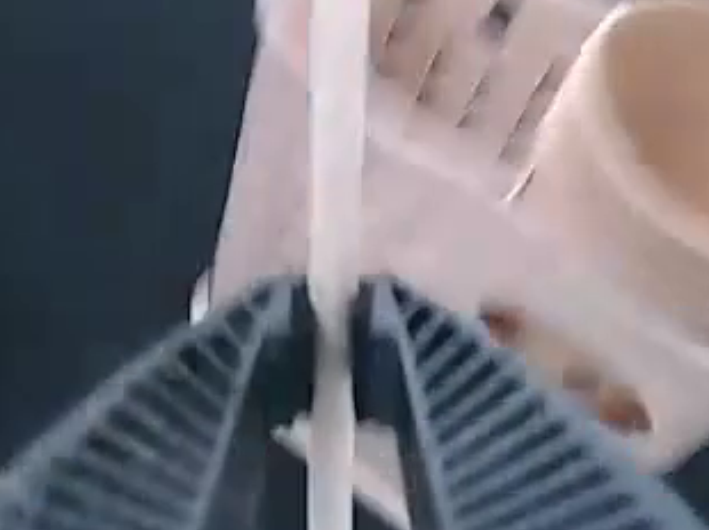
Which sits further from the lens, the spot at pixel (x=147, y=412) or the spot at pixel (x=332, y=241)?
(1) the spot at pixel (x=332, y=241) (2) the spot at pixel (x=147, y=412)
1
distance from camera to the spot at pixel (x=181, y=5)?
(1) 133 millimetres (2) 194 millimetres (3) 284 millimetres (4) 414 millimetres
4
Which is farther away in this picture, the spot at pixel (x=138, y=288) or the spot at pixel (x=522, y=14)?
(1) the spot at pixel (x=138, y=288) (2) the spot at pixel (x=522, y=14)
1
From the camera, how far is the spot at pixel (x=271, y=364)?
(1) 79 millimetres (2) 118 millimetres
2
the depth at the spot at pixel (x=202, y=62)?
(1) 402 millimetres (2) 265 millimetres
1
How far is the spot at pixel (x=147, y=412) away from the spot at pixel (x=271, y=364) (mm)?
17 millimetres
